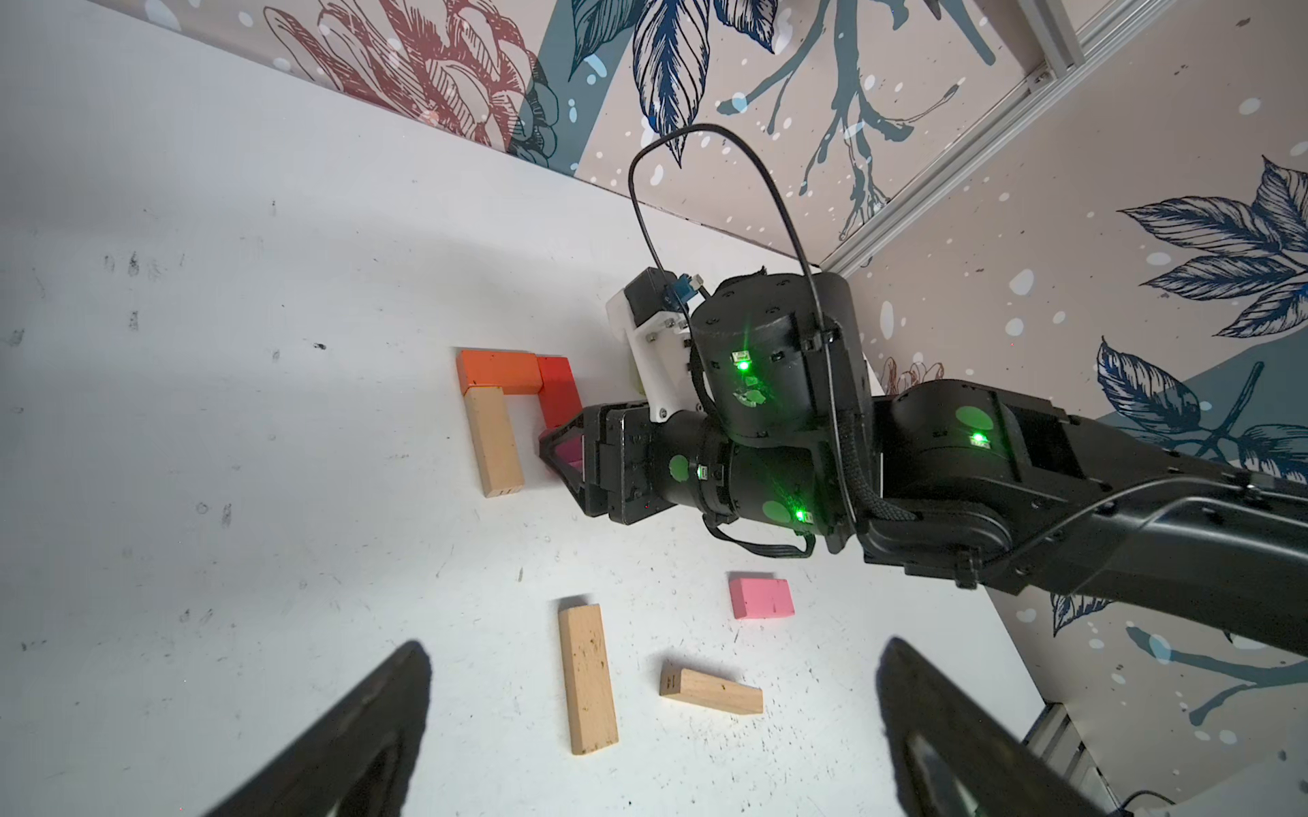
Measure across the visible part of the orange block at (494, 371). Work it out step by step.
Physical size ≈ 6.2 cm
Endpoints: (458, 371), (540, 373)
Size in the image = √((540 - 458)² + (373 - 371)²) = 82 px
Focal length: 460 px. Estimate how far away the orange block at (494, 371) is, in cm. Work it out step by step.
Distance from the camera = focal length · physical size / size in the image = 460 · 6.2 / 82 = 34.8 cm
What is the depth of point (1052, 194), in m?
0.65
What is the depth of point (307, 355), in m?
0.29
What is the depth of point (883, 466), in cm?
21.5
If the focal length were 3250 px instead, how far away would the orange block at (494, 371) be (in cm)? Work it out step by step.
Distance from the camera = focal length · physical size / size in the image = 3250 · 6.2 / 82 = 245.7 cm
